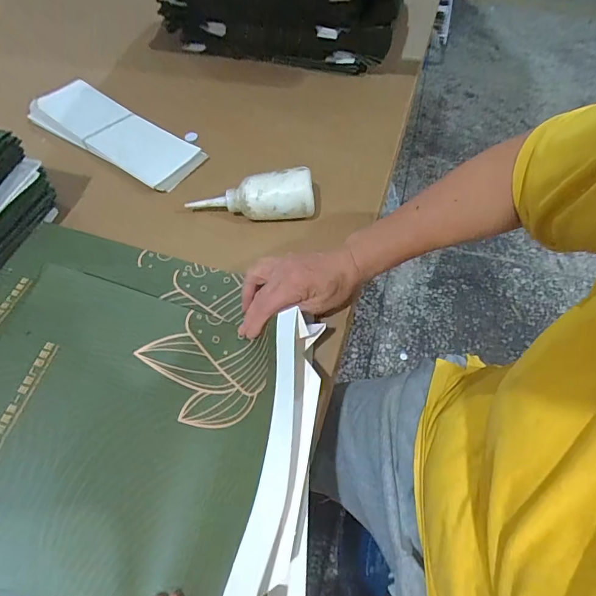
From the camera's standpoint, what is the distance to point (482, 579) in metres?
0.296

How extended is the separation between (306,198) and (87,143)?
0.341 m

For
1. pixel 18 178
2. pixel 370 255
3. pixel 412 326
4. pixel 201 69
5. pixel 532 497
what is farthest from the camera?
pixel 412 326

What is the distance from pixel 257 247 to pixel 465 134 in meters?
1.551

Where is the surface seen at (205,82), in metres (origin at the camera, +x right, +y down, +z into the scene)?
(-0.160, -0.374, 0.706)

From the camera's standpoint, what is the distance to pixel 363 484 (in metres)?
0.483

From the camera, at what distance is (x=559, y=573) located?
0.195 meters

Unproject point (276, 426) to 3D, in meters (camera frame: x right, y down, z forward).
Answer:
(-0.020, 0.121, 0.384)

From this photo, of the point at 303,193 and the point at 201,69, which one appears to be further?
the point at 201,69

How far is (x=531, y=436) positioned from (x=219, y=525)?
0.877ft

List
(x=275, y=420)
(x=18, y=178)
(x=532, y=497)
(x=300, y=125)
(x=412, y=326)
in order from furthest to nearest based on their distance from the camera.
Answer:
(x=412, y=326), (x=300, y=125), (x=18, y=178), (x=275, y=420), (x=532, y=497)

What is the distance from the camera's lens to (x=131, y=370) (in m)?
0.401

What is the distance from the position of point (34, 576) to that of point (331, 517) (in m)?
0.767

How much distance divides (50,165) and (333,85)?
1.610 feet

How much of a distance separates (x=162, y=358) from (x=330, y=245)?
0.918 ft

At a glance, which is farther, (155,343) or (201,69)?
(201,69)

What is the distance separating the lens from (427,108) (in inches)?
70.93

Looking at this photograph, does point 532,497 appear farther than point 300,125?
No

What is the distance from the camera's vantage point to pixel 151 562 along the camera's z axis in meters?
0.340

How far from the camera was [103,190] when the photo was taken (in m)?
0.559

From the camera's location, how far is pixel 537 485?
0.214 m

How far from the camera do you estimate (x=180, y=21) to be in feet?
2.235

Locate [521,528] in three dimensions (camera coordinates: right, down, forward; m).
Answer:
(0.120, 0.124, 0.218)
